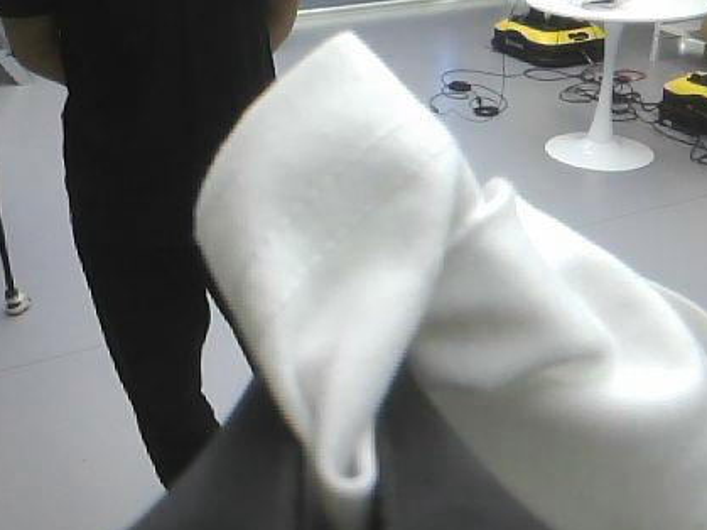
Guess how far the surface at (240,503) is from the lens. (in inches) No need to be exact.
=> 3
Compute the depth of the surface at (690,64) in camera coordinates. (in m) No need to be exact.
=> 4.88
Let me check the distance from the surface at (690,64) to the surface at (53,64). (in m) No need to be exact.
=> 4.54
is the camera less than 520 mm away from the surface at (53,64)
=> Nope.
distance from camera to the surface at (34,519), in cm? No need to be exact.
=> 207
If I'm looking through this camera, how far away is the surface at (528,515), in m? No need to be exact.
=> 0.08
